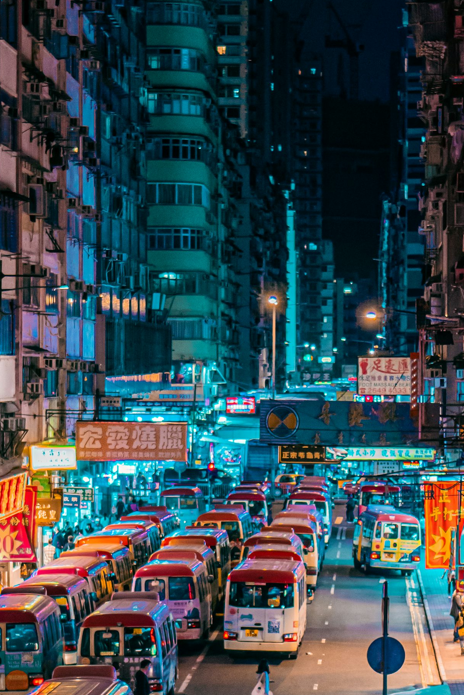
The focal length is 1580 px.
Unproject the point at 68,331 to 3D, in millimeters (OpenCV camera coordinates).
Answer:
(-7031, -646, 68566)

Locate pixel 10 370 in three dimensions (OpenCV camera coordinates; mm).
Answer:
(-7499, 817, 54020)

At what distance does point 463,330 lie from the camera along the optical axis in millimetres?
51917

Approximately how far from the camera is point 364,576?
67.1 metres

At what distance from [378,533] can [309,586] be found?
807 centimetres

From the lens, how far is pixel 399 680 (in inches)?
1549

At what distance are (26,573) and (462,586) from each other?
583 inches

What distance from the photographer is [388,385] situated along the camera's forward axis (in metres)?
77.9

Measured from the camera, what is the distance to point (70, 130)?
69647 mm

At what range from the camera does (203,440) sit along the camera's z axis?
71420mm

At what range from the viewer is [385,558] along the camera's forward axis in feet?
213

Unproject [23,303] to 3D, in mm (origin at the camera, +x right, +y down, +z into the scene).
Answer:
(-7445, -1548, 57137)

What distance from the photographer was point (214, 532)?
5301 centimetres

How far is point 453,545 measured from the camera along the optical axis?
123 ft

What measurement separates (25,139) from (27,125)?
576 mm

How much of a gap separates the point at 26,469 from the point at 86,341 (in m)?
18.7

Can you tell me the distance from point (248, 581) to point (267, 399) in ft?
38.0
